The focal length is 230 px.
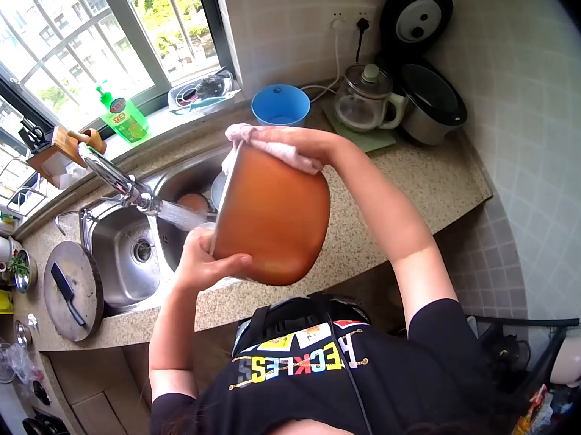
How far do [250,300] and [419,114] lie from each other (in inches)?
29.08

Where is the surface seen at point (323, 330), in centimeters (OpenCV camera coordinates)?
(4.6, 14.8, 28.0)

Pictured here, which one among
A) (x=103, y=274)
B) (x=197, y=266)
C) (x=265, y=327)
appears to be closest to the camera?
(x=197, y=266)

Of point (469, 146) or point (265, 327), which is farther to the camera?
point (469, 146)

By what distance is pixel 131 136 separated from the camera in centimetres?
57.6

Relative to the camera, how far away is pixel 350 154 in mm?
308

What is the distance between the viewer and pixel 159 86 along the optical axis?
601 millimetres

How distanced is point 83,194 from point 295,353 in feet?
3.007

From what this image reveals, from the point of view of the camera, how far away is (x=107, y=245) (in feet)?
2.283

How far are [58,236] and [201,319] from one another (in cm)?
72.8

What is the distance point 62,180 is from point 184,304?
2.832 feet

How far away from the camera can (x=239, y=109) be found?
2.274 ft

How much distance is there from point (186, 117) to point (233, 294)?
54.1 centimetres

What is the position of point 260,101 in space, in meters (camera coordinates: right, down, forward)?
(-0.085, -0.349, 0.641)

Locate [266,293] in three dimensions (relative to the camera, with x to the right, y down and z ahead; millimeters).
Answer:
(-61, 202, 593)

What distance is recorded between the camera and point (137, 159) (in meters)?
0.654

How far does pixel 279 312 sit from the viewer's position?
0.440 m

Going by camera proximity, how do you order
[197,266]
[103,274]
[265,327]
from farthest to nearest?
[103,274], [265,327], [197,266]

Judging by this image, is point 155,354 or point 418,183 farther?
point 418,183

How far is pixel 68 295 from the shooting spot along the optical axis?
48.7 cm

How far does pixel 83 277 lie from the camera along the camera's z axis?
0.529m

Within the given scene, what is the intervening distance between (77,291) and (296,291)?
0.743 metres

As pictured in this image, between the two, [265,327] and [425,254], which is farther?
[265,327]
